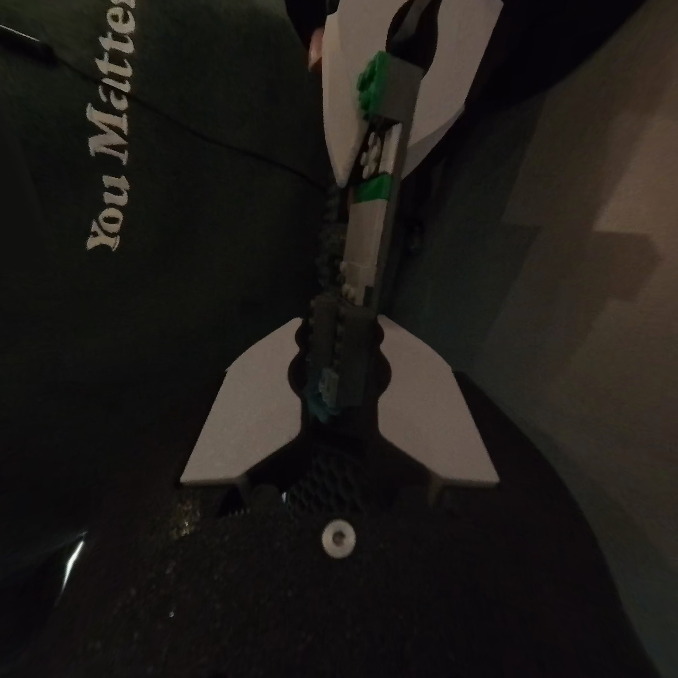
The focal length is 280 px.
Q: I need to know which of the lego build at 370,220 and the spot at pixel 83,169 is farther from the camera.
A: The spot at pixel 83,169.
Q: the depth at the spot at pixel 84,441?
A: 15.6 centimeters.
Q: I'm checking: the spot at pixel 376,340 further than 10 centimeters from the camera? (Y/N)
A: Y.
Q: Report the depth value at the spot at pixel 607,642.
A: 4.2 centimeters.
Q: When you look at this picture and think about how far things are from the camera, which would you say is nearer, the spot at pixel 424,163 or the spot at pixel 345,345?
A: The spot at pixel 345,345.
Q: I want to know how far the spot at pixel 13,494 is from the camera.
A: 14.6 centimeters.
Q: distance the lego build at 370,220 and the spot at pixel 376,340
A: 4.9 centimeters.
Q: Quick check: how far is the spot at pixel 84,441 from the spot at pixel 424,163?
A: 26.7 centimeters.
